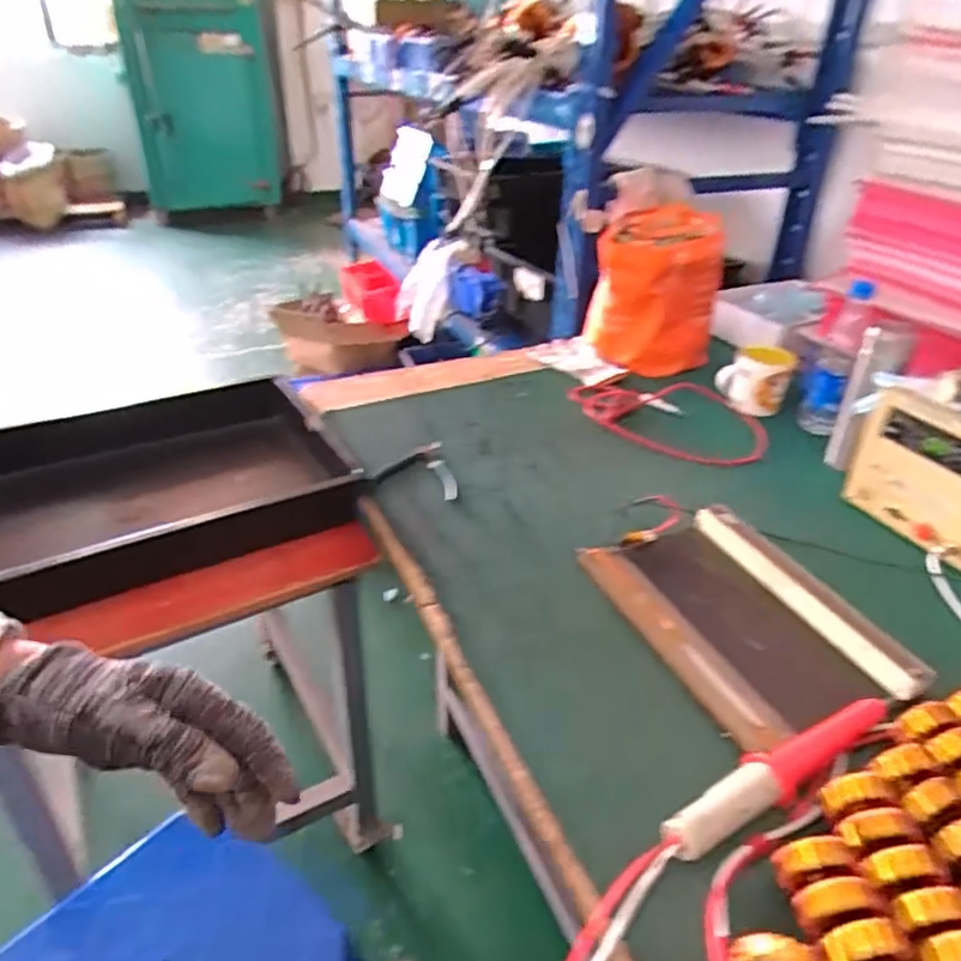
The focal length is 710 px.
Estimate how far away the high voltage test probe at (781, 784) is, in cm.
57.9
